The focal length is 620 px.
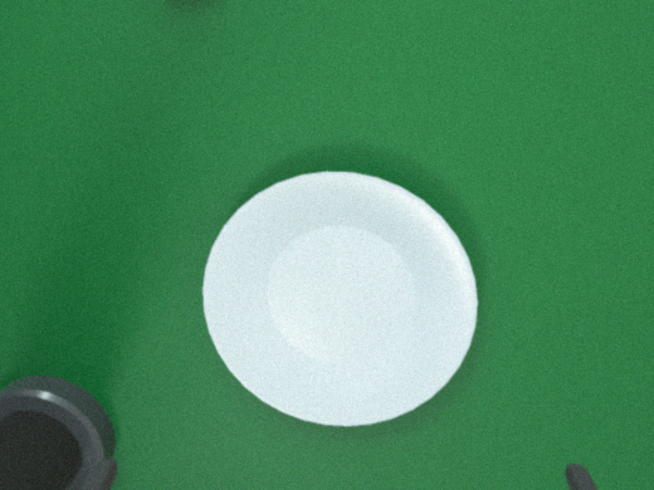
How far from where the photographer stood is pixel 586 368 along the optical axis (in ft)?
1.246

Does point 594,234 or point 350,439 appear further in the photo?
point 350,439

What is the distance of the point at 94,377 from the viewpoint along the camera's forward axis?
42.5 centimetres

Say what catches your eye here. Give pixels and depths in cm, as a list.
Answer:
- plate [340,298]: 38.1 cm

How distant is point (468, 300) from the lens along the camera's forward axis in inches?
14.02

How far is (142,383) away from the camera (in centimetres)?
42.2

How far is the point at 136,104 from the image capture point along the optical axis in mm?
363

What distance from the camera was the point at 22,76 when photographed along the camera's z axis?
1.200 feet

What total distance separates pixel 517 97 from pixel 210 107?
6.79 inches

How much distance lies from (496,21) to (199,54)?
164 millimetres

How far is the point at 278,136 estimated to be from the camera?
14.09 inches

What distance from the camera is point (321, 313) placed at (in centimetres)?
38.5

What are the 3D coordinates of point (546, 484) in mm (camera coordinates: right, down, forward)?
(145, 158, 409)

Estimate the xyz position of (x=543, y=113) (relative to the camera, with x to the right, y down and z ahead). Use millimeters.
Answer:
(119, -72, 335)

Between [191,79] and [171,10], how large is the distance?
0.125 ft

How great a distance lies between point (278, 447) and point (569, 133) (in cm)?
27.3

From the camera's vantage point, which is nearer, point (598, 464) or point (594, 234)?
point (594, 234)
